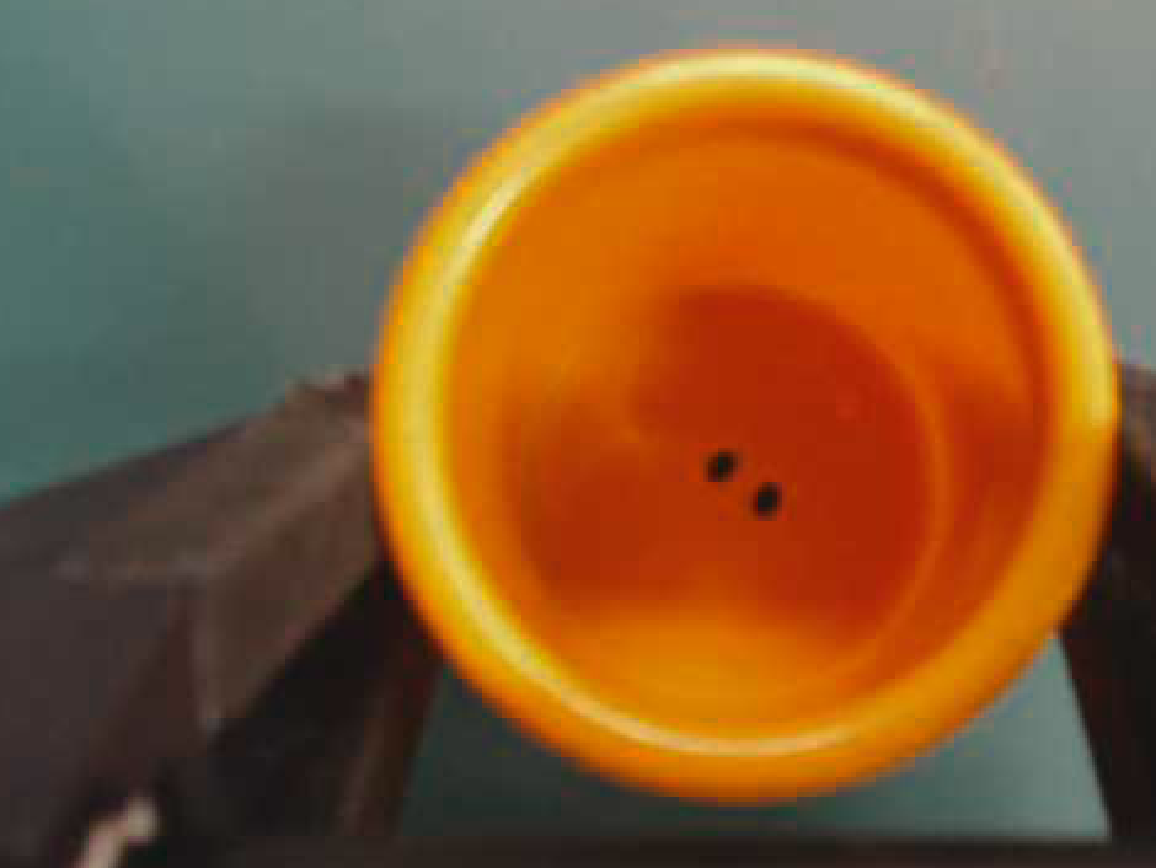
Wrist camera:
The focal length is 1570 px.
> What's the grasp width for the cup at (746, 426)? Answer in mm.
Around 57 mm.
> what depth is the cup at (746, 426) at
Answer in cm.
Around 16.2 cm.
